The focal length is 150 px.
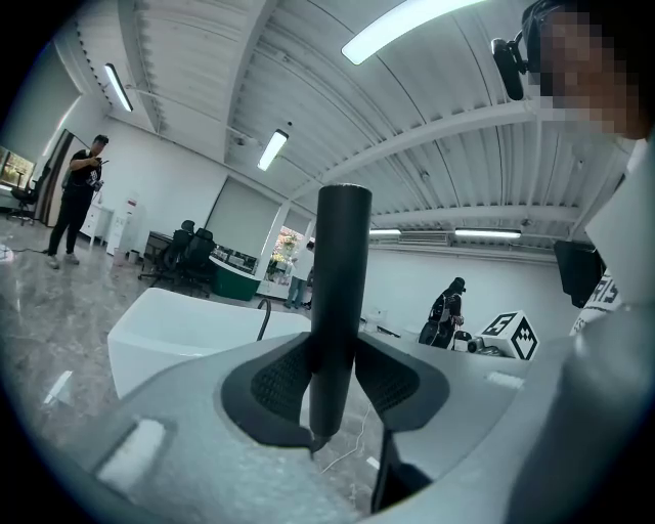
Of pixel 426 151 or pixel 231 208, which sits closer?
pixel 426 151

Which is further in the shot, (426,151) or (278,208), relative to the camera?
(278,208)

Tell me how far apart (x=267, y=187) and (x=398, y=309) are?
4711 mm

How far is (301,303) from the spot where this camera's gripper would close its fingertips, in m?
4.091

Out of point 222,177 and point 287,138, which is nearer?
point 287,138

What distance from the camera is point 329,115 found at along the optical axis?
1.424 m

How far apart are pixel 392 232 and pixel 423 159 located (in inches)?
75.82

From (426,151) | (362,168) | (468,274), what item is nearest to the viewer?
(426,151)

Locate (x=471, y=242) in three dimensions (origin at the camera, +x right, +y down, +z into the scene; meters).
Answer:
(3.468, -0.380, 2.937)

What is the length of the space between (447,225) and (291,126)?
342.6 cm

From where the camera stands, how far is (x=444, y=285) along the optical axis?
10.466 ft

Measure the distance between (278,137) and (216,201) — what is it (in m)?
2.442

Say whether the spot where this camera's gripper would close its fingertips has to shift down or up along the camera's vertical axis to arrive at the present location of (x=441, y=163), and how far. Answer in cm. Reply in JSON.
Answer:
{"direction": "up", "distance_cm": 125.6}

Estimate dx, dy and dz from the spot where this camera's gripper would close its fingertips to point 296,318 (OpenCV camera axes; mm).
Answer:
(-357, 611, 1473)

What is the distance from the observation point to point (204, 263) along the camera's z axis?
2.375 metres

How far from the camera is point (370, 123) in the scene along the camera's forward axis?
138.8 centimetres

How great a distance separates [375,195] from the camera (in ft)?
9.497

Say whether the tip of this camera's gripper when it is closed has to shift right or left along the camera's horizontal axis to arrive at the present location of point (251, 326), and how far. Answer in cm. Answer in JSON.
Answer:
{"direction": "left", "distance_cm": 70.1}

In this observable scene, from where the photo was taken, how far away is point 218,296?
8.324 ft

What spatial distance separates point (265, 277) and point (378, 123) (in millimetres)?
3941

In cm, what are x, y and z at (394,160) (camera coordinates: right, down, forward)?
(90.9, -134.6, 181.8)

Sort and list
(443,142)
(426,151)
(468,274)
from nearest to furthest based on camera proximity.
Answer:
(443,142)
(426,151)
(468,274)

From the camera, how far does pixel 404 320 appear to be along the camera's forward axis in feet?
11.957

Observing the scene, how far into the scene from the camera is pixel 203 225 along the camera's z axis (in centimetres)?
283.9

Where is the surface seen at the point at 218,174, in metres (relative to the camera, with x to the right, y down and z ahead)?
(-2.526, -1.916, 2.838)

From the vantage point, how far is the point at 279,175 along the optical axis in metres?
3.108

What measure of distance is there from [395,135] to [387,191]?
48.53 inches
